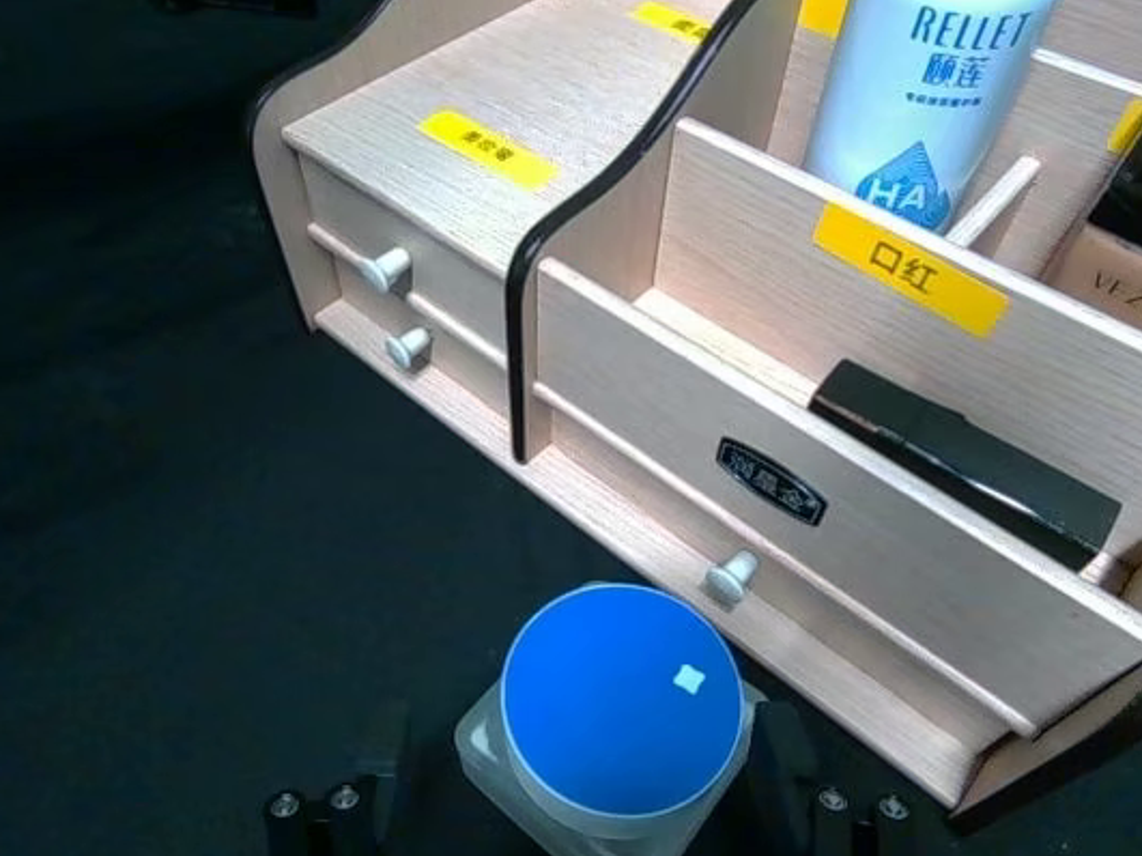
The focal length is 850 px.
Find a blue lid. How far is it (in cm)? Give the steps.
Position in the image: (622, 695)
Edges: (502, 701), (740, 701)
Apparent span = 740 - 502 = 238 px
Physical span ≈ 5.2 cm
Distance = focal length * physical span / apparent span = 850 * 5.2 / 238 = 18.6 cm
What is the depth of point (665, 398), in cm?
21.5
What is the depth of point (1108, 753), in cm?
16.0
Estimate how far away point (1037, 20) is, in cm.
18.1
